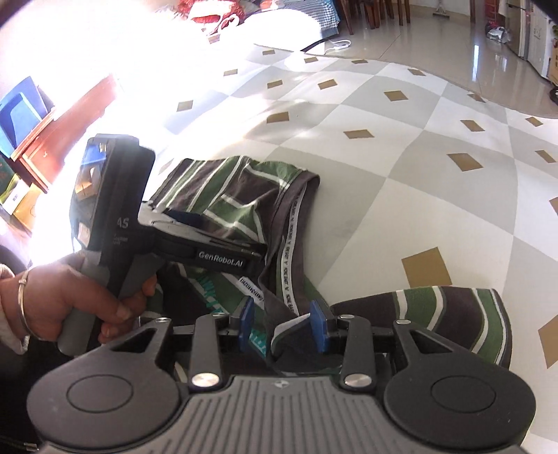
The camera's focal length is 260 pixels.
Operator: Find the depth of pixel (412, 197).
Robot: 26.5 centimeters.
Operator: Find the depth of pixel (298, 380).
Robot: 5.7 centimeters.
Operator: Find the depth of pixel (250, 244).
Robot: 24.9 centimeters.
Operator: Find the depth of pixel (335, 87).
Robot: 50.4 centimeters.
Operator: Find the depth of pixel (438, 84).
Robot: 46.3 centimeters.
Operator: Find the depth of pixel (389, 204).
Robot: 26.9 centimeters.
